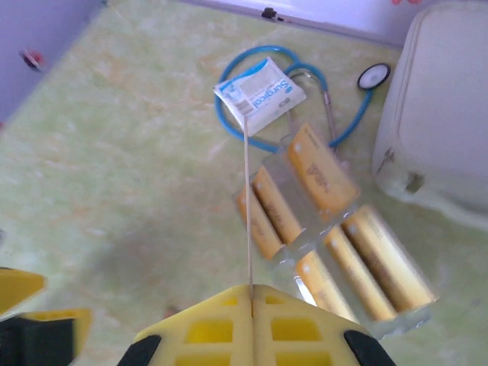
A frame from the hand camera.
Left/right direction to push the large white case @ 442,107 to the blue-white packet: left.
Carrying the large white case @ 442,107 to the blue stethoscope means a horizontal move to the left in the frame.
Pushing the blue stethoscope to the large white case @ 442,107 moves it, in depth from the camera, closer
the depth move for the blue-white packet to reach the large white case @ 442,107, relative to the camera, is closer
